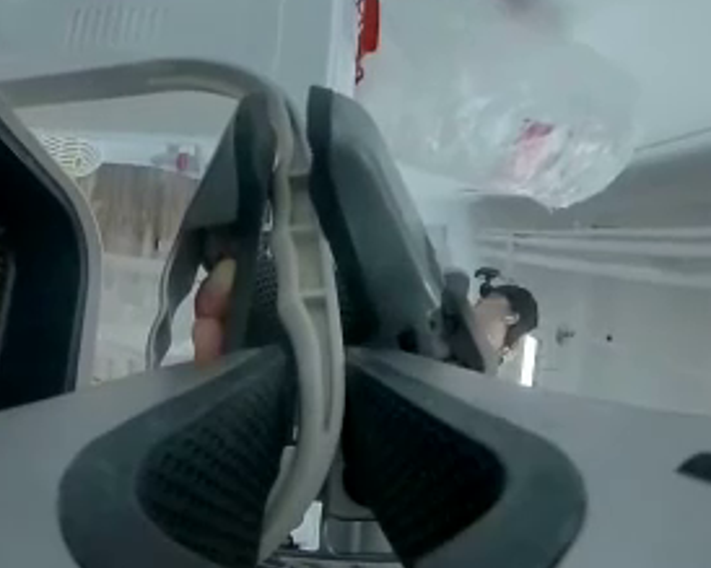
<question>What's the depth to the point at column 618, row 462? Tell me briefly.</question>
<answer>Looking through the camera, the point at column 618, row 462 is about 2.6 in away.</answer>
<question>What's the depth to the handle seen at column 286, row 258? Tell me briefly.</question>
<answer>Looking through the camera, the handle seen at column 286, row 258 is about 4.4 in away.</answer>
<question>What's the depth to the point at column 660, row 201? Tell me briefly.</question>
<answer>Looking through the camera, the point at column 660, row 201 is about 74.5 in away.</answer>
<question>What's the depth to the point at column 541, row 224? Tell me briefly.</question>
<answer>Looking through the camera, the point at column 541, row 224 is about 124.0 in away.</answer>
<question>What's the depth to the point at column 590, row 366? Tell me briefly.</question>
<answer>Looking through the camera, the point at column 590, row 366 is about 132.4 in away.</answer>
